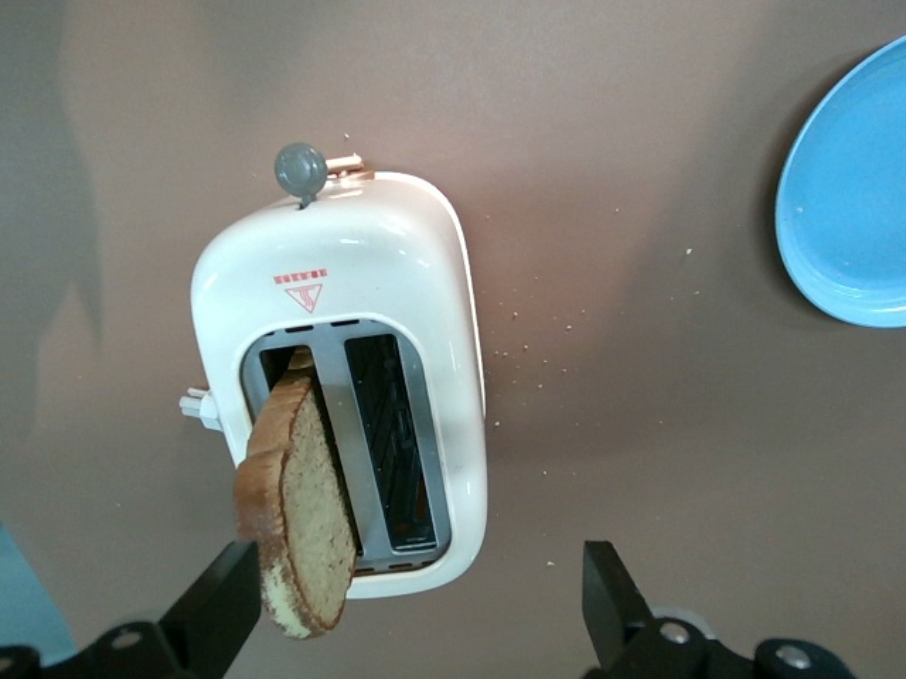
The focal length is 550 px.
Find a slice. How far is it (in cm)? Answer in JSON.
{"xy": [305, 509], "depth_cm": 24.0}
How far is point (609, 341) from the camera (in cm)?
42.9
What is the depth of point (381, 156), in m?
0.378
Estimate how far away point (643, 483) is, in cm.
47.7
